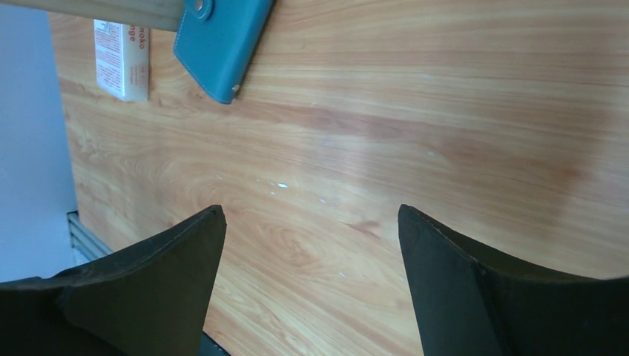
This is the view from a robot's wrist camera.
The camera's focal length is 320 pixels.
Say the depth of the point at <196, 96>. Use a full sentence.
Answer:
The point at <196, 96> is at a depth of 0.29 m.
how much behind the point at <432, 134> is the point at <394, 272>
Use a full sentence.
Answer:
The depth of the point at <394, 272> exceeds that of the point at <432, 134> by 0.03 m.
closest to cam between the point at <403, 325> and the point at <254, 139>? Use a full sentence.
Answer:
Between the point at <254, 139> and the point at <403, 325>, the nearer to the camera turns out to be the point at <403, 325>.
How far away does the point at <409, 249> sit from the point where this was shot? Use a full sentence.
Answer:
The estimated depth of the point at <409, 249> from the camera is 0.13 m.
